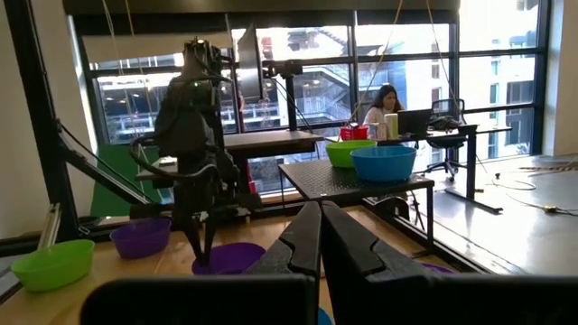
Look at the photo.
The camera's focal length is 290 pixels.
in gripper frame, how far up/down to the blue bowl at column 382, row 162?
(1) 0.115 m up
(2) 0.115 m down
2

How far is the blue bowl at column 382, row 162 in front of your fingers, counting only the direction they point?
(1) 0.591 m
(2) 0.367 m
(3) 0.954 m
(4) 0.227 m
2

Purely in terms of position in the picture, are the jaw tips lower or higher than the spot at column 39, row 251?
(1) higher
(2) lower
1

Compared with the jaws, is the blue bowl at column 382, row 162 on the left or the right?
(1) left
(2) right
2

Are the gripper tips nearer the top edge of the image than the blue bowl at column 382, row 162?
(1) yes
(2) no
2

